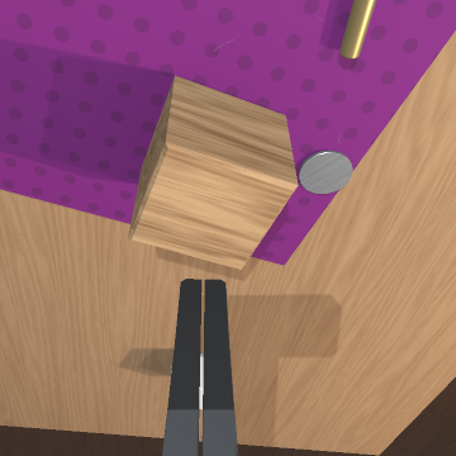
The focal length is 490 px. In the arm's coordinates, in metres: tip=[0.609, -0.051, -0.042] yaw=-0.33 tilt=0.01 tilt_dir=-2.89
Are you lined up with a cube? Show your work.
Cube: pixel (213, 176)
Spot straight below the gripper: (206, 189)
Gap right in the image ≈ 0.002 m
Gap up in the image ≈ 0.006 m
Image right, in the arm's axes = (cos(yaw), sin(yaw)) = (cos(-0.33), sin(-0.33)) = (0.946, -0.324)
Image up, in the arm's axes = (-sin(yaw), cos(yaw)) = (0.324, 0.946)
Move = gap right × image right + gap up × image up = 0.002 × (0.946, -0.324) + 0.006 × (0.324, 0.946) = (0.004, 0.005) m
Goal = tip + move = (0.609, -0.051) + (0.004, 0.005) = (0.613, -0.046) m
Distance to move = √(0.004² + 0.005²) = 0.006 m
Lined up (within 0.02 m)? 0.006 < 0.02, so yes
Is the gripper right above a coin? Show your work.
Coin: pixel (324, 171)
Spot straight below the gripper: (206, 189)
Gap right in the image ≈ 0.056 m
Gap up in the image ≈ -0.027 m, ignoring height (the point only appears above the landing spot because of the viewpoint)
Image right, in the arm's axes = (cos(yaw), sin(yaw)) = (cos(-0.33), sin(-0.33)) = (0.946, -0.324)
Image up, in the arm's axes = (-sin(yaw), cos(yaw)) = (0.324, 0.946)
Move = gap right × image right + gap up × image up = 0.056 × (0.946, -0.324) + (-0.027) × (0.324, 0.946) = (0.044, -0.044) m
Goal = tip + move = (0.609, -0.051) + (0.044, -0.044) = (0.653, -0.095) m
Distance to move = √(0.044² + (-0.044)²) = 0.062 m
Lined up (within 0.02 m)? 0.062 ≥ 0.02, so no
